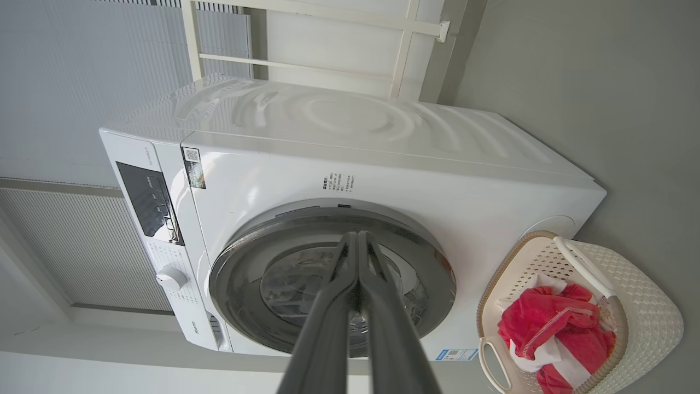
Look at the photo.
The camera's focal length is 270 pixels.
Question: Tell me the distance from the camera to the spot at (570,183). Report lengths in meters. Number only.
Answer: 0.462

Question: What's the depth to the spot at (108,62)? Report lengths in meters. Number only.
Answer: 1.104

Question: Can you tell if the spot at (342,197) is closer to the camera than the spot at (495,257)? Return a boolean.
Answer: True

